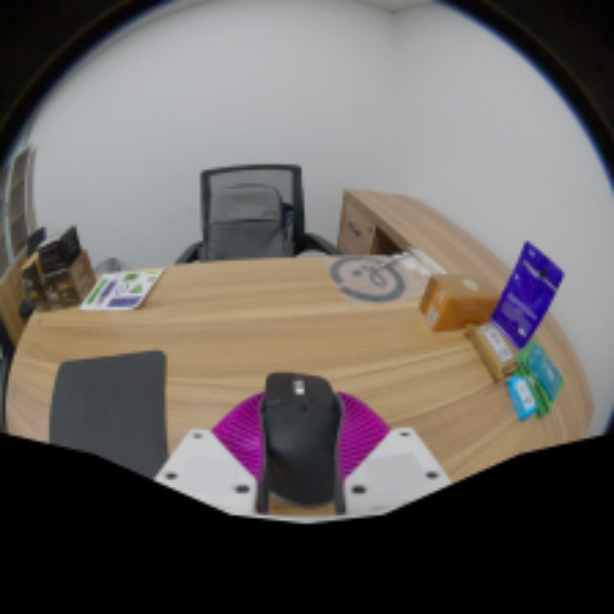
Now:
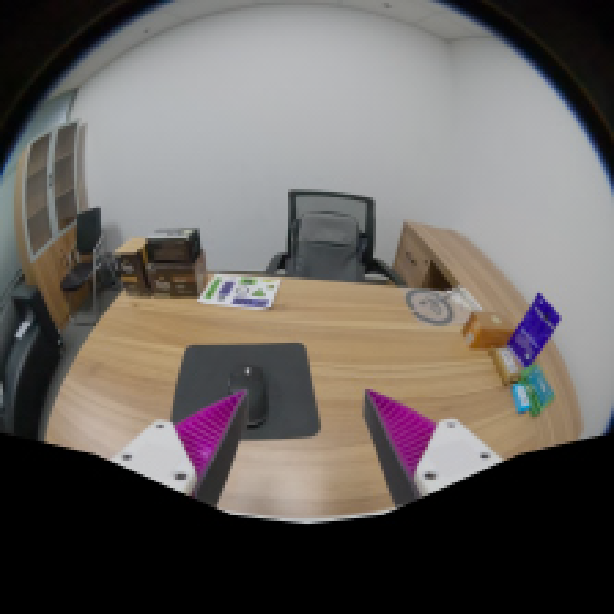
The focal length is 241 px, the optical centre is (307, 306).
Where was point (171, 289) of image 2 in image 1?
[59, 298]
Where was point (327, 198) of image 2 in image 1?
[245, 172]
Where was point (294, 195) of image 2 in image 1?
[208, 175]
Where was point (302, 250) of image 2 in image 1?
[214, 233]
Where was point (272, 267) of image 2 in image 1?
[184, 258]
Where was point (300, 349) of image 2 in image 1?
[159, 359]
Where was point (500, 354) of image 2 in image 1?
[484, 336]
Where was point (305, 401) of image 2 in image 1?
[153, 438]
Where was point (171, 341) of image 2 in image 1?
[52, 357]
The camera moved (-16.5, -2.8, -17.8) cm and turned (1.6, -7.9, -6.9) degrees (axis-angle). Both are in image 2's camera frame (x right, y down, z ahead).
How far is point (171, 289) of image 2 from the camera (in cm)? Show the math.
Match in image 1: (59, 298)
Lens distortion: too large to triangulate
Depth by eye ≈ 56.9 cm
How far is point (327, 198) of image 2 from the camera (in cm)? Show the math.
Match in image 1: (245, 172)
Lens distortion: too large to triangulate
Depth by eye ≈ 107.7 cm
